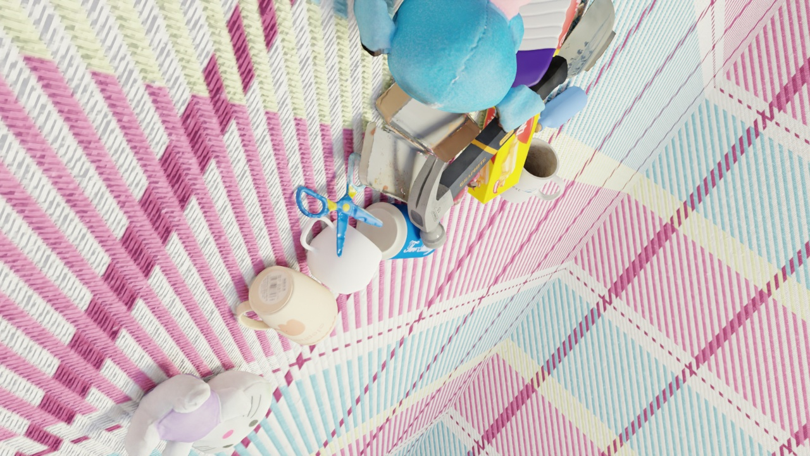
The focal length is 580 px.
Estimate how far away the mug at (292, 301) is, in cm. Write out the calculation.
Opposite edges: (248, 290), (336, 320)
Real size ≈ 11.7 cm
Size in pixels = √((336 - 248)² + (320 - 290)²) = 93 px
Depth = focal length × real size / size in pixels = 580 × 11.7 / 93 = 73.0 cm
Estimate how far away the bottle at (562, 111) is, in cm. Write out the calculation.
Opposite edges: (537, 128), (585, 92)
Real size ≈ 11.0 cm
Size in pixels = √((585 - 537)² + (128 - 92)²) = 60 px
Depth = focal length × real size / size in pixels = 580 × 11.0 / 60 = 106.3 cm
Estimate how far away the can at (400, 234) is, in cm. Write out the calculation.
Opposite edges: (374, 203), (409, 258)
Real size ≈ 9.5 cm
Size in pixels = √((409 - 374)² + (258 - 203)²) = 65 px
Depth = focal length × real size / size in pixels = 580 × 9.5 / 65 = 84.8 cm
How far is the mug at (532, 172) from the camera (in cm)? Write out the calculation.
Opposite edges: (546, 142), (512, 202)
Real size ≈ 12.5 cm
Size in pixels = √((546 - 512)² + (202 - 142)²) = 69 px
Depth = focal length × real size / size in pixels = 580 × 12.5 / 69 = 105.1 cm
